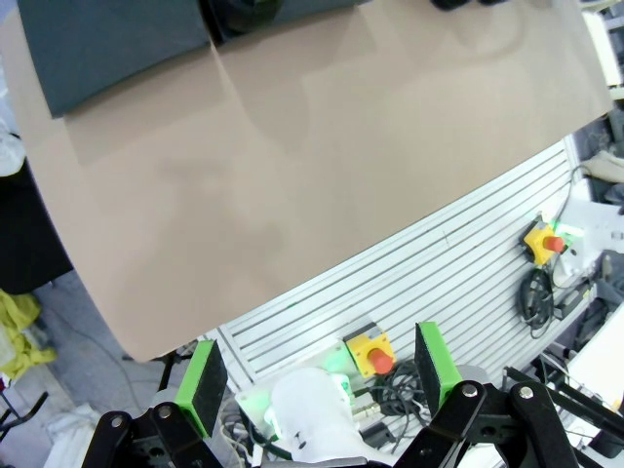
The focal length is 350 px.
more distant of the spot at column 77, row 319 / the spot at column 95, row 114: The spot at column 77, row 319
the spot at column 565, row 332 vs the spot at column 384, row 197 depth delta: 59.1 inches
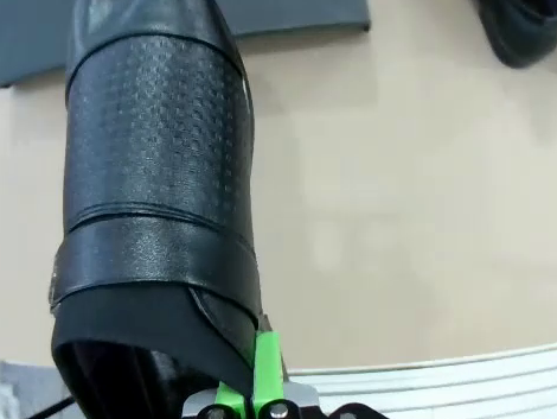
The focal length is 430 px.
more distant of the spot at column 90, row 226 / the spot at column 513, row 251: The spot at column 513, row 251
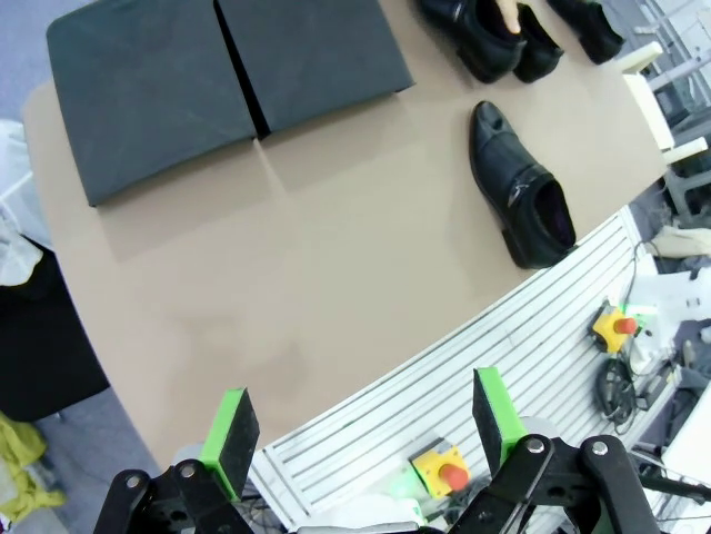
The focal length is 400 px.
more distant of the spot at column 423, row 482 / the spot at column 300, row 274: The spot at column 423, row 482
